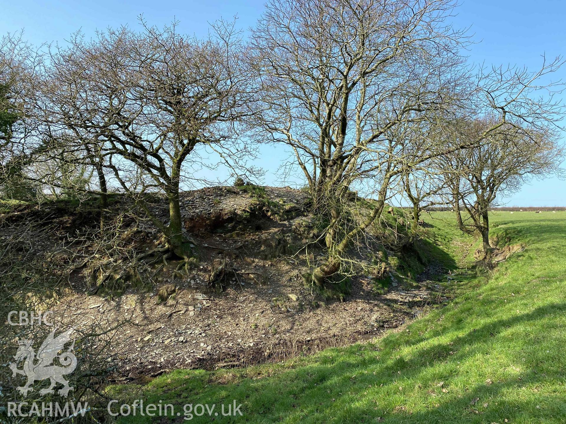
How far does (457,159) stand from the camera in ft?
34.9

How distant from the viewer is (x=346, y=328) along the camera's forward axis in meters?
10.7

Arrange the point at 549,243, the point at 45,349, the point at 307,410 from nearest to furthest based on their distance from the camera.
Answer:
the point at 45,349
the point at 307,410
the point at 549,243

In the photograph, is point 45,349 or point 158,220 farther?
point 158,220

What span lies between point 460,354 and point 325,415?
9.50 feet

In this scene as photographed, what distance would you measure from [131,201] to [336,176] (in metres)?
7.63

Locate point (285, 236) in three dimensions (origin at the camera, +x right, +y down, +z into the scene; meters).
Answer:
(0.10, 1.06, 13.84)

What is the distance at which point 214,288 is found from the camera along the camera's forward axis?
11312mm

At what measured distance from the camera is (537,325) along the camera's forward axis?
21.1 feet

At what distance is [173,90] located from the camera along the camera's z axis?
10453mm

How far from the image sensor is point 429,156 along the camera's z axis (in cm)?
885

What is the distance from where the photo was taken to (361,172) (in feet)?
33.2

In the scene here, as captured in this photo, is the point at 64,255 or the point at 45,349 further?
the point at 64,255

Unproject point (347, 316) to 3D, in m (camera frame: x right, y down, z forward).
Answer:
(2.30, 3.73, 11.41)

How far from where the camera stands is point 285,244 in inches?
535

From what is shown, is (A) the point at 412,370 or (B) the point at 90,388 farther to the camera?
(A) the point at 412,370

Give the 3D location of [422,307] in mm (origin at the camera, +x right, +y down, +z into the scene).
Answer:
(5341, 3671, 12305)

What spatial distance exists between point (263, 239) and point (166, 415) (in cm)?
803

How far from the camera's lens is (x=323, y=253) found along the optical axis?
14211 mm

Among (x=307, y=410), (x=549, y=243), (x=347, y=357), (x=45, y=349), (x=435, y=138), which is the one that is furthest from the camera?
(x=549, y=243)

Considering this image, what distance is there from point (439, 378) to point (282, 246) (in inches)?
336

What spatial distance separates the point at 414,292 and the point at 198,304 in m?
9.27

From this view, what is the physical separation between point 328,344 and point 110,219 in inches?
394
